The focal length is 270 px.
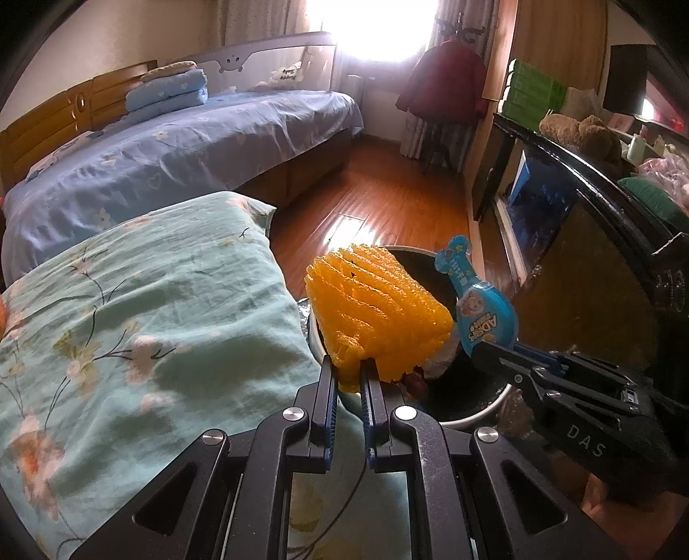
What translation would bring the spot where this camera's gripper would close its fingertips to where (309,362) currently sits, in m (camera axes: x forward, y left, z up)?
(0.027, 0.024, -0.006)

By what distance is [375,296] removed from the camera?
11.2 centimetres

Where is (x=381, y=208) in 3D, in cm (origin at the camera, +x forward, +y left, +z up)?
(126.0, -16.2, 42.8)

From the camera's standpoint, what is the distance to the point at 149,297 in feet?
0.575

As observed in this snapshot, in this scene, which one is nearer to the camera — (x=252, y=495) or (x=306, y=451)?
(x=252, y=495)

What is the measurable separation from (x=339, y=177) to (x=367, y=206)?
1.186 feet

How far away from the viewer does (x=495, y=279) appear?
707mm

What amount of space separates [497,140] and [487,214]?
372 mm

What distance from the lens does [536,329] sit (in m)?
0.396

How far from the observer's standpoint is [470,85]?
120.3cm

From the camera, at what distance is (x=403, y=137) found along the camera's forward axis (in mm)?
1924

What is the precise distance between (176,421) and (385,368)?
0.125 m

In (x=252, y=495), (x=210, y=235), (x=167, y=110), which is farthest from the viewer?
(x=167, y=110)

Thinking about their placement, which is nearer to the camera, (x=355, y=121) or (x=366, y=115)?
(x=355, y=121)

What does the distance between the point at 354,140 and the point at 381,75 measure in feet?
2.216

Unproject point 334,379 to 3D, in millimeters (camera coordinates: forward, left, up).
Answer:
(97, 5, -32)

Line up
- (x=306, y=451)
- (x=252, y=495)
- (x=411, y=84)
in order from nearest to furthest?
(x=252, y=495)
(x=306, y=451)
(x=411, y=84)

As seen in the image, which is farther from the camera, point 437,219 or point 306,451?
point 437,219

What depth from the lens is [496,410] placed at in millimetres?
167

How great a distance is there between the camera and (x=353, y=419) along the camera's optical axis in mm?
142

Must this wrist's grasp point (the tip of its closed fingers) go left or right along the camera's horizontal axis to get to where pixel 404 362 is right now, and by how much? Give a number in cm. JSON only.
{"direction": "right", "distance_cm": 2.4}

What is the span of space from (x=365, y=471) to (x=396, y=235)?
1.078 meters

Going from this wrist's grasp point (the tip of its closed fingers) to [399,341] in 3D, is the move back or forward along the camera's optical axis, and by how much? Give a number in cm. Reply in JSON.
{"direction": "back", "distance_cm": 2.7}

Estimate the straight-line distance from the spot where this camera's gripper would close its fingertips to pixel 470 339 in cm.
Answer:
8.4

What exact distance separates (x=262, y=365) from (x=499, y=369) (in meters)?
0.137

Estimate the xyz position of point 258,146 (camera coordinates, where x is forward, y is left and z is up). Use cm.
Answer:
(67.3, 26.9, 44.4)

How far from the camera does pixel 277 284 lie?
0.679 ft
